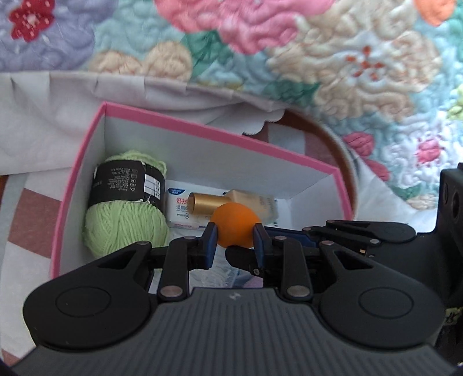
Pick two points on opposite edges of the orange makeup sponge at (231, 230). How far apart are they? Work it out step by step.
True size ≈ 3.3 cm
Endpoints: (227, 247), (240, 204)
Size in the image = √((240 − 227)² + (247 − 204)²) = 45 px
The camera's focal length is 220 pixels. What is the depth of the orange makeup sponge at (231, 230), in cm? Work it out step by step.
Distance = focal length × true size ÷ size in the image = 220 × 3.3 ÷ 45 = 16.1 cm
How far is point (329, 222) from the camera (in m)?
0.175
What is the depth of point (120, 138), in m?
0.185
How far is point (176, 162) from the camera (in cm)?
22.7
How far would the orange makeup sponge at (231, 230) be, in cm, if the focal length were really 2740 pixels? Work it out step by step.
Distance = focal length × true size ÷ size in the image = 2740 × 3.3 ÷ 45 = 200.9 cm
